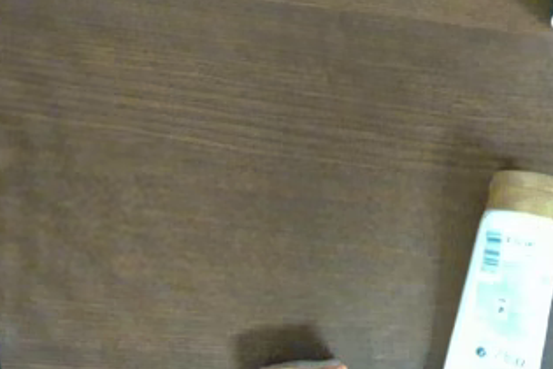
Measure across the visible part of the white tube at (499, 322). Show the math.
Actual size ≈ 5.0 cm
Edges: (457, 317), (544, 329)
Size in the image = √((544 − 457)² + (329 − 317)²) = 88 px
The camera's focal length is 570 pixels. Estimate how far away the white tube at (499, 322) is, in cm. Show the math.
Distance from the camera = focal length × actual size ÷ size in the image = 570 × 5.0 ÷ 88 = 32.4 cm
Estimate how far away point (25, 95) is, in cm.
36.4
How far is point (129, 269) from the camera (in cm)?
35.5
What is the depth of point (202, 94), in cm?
37.5
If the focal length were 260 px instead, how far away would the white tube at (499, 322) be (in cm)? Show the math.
Distance from the camera = focal length × actual size ÷ size in the image = 260 × 5.0 ÷ 88 = 14.8 cm
